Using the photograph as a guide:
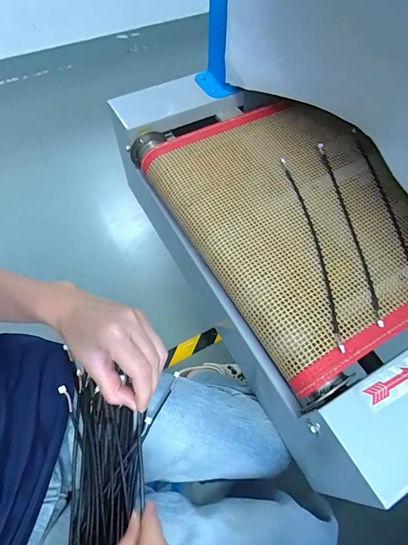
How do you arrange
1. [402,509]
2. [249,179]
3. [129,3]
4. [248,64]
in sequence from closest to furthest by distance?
1. [249,179]
2. [248,64]
3. [402,509]
4. [129,3]

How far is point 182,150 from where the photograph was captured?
19.01 inches

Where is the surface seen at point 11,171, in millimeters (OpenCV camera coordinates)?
(-1058, -552, 1773)

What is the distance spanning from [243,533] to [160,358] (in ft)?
0.788

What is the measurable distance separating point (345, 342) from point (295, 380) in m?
0.066

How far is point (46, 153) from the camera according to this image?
1.800m

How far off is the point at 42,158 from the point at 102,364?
1.880m

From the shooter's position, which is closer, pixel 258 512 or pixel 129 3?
pixel 258 512

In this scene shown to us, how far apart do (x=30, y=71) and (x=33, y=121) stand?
0.754ft

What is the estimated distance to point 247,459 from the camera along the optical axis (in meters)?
0.426

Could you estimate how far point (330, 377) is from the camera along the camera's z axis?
324 millimetres

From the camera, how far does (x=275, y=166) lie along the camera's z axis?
0.467 m

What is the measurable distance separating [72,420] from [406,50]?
1.464 ft

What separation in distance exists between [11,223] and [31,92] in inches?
26.99

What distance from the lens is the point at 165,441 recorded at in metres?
0.388

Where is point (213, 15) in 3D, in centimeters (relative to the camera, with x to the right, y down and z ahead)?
(1.5, -42.7, 53.8)

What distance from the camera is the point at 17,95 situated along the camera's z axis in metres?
1.648

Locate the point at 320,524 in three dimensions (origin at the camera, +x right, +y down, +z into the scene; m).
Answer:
(0.144, 0.310, 0.400)

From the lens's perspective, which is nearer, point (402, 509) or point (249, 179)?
point (249, 179)

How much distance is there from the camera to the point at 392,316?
1.167 ft

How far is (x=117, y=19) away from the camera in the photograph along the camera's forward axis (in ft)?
4.076

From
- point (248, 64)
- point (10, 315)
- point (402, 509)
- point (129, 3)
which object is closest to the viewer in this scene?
point (10, 315)

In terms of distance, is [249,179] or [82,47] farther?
[82,47]
